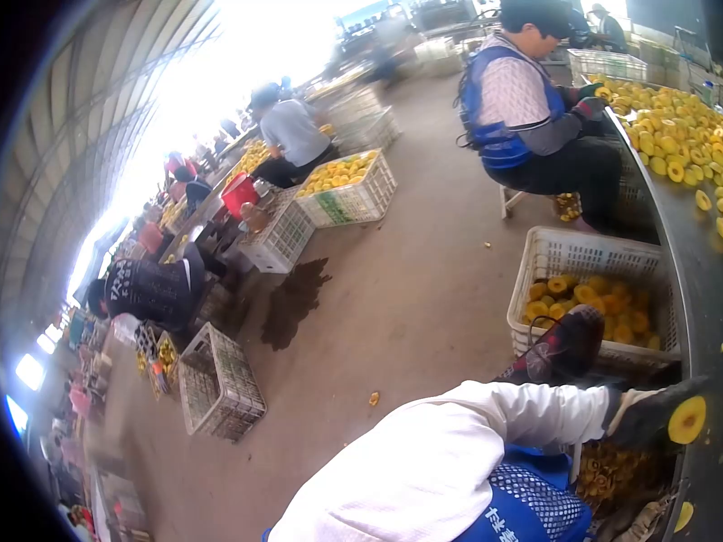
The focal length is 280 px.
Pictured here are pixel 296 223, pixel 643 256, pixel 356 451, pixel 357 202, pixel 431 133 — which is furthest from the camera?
pixel 431 133

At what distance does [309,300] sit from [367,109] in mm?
1622

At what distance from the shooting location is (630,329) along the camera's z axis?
20.15 inches

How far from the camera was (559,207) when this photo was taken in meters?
1.023

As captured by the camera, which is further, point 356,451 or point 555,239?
point 555,239

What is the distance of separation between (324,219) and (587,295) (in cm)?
145.3

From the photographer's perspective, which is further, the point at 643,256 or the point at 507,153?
the point at 507,153

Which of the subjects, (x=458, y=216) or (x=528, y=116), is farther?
(x=458, y=216)

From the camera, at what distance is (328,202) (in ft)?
5.087

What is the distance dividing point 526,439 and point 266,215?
1.631 meters

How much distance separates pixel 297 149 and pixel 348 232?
2.719 feet

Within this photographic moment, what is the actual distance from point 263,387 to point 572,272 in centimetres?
139.7

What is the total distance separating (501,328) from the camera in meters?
0.875

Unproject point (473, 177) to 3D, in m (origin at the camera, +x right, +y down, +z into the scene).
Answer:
(0.653, -0.573, 1.504)

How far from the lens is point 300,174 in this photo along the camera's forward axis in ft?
6.986

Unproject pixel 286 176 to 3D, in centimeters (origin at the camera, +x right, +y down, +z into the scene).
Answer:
(-60.6, -73.3, 203.7)

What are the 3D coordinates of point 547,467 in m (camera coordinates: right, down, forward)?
(0.209, 0.239, 0.211)

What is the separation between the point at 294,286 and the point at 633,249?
1557 mm

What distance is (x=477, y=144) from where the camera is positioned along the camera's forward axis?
895mm

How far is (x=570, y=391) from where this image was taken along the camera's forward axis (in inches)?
9.51

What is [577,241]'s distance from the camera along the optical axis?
652 millimetres

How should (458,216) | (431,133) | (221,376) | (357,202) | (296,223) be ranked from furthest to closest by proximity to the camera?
1. (431,133)
2. (296,223)
3. (357,202)
4. (458,216)
5. (221,376)

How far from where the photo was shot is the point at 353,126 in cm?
204.6
